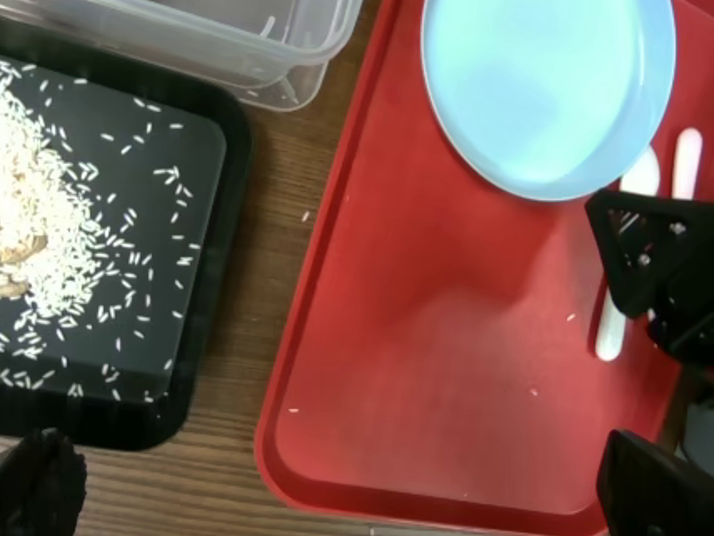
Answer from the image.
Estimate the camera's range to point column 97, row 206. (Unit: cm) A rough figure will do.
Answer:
around 28cm
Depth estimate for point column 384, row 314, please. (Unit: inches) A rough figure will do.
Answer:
around 13in
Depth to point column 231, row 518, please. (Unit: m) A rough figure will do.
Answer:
around 0.33m
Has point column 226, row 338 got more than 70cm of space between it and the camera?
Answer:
no
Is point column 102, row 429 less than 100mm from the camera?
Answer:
no
